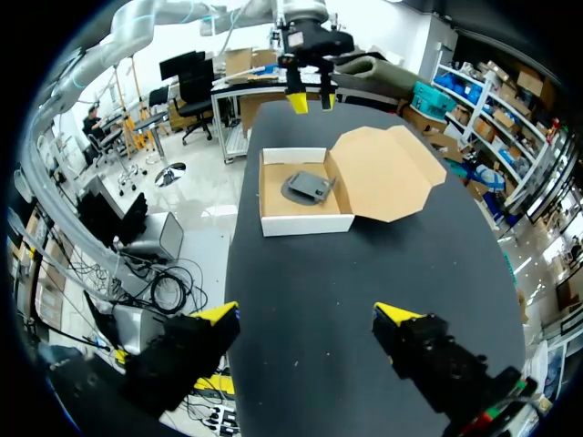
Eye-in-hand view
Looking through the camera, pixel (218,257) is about 983 millimetres away.
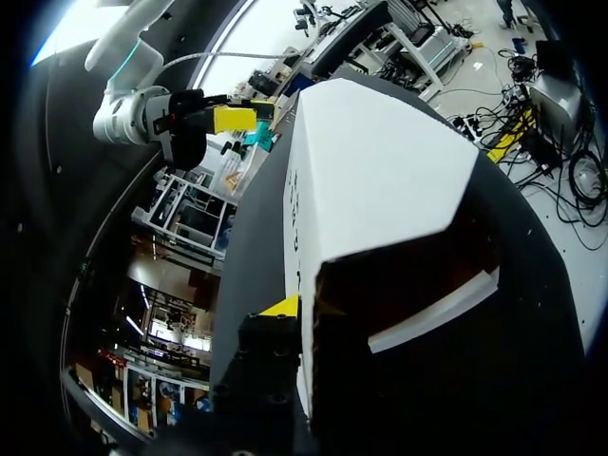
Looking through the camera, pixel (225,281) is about 521 millimetres away.
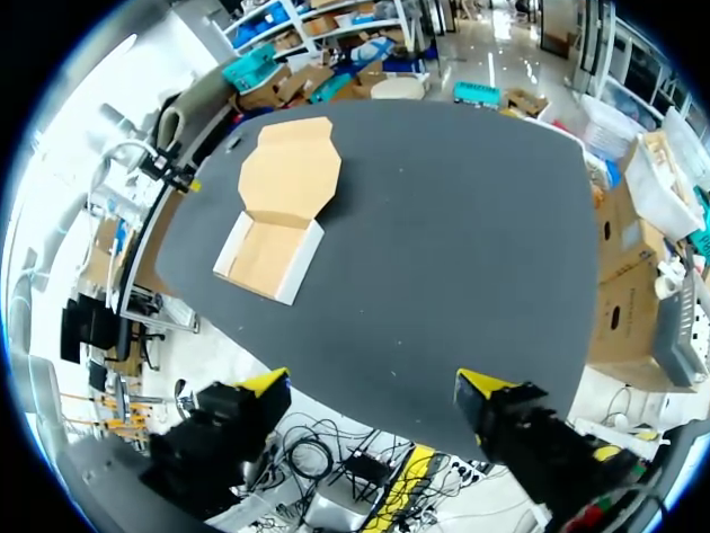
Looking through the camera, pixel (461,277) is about 311 millimetres away.
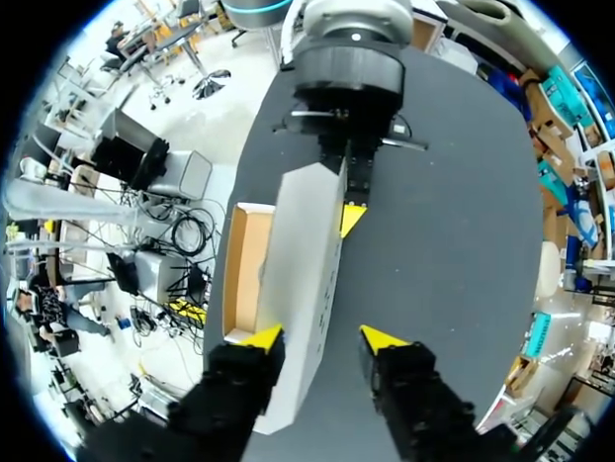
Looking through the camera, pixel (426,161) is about 300 millimetres away.
